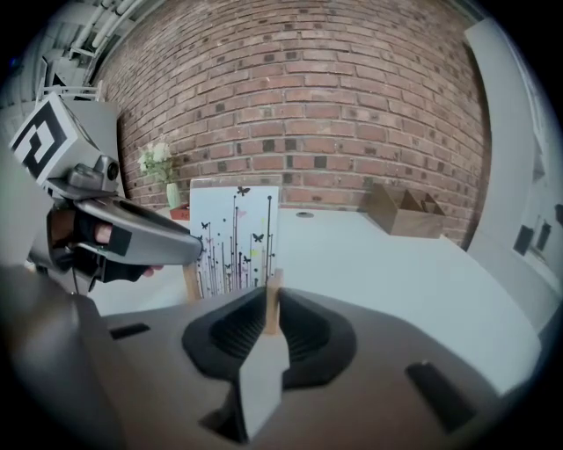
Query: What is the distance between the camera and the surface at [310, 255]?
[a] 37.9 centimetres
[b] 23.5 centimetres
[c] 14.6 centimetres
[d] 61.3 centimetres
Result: b
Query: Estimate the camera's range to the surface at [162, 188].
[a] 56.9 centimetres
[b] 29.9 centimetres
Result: a
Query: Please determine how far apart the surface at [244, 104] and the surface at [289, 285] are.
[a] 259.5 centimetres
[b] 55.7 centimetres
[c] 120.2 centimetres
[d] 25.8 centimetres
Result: b
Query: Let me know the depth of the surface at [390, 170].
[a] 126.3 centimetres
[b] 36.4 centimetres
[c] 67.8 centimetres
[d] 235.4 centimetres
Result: b
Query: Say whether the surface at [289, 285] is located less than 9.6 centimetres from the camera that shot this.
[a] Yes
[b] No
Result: b
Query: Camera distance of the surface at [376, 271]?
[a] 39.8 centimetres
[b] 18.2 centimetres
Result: b
